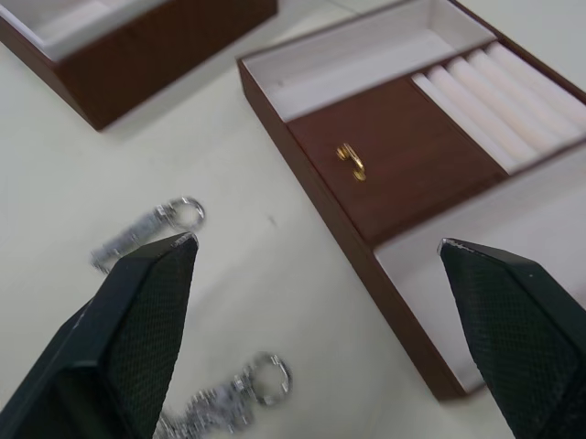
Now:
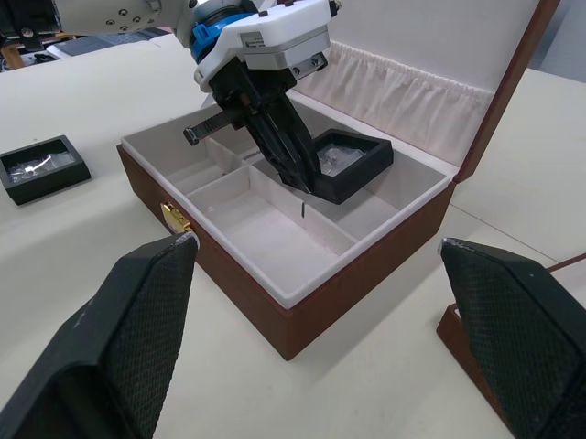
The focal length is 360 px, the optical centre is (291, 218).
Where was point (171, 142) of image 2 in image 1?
out of view
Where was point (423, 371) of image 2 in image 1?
[224, 132]
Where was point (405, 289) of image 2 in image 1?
[228, 68]
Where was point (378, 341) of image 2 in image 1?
[188, 112]
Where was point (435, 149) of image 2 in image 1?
out of view
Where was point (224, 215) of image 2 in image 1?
[51, 17]
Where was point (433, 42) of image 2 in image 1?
out of view
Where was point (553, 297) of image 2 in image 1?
on the gripper
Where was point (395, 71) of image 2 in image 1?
out of view
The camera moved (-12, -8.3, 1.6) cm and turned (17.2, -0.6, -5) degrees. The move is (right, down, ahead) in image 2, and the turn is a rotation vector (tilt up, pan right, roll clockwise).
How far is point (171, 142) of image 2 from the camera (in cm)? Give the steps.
Same point in image 1: out of view, so can't triangulate
Depth by eye ≈ 33.1 cm
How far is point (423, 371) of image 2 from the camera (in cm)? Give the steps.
Same point in image 1: (224, 132)
Lens distortion: small
Without the rotation = (224, 132) rotated by (-17.2, 0.6, 5) degrees = (233, 236)
Disparity in x = 233 − 423 = -190 px
Pixels from centre = 233 − 291 = -58 px
Depth = (focal length × move right − pixels from centre × move ahead) / disparity = (360 × (-12) − (-58) × 1.6) / (-190) = (-4320 − (-92.8)) / (-190) = -4227.2 / (-190) = 22.2 cm
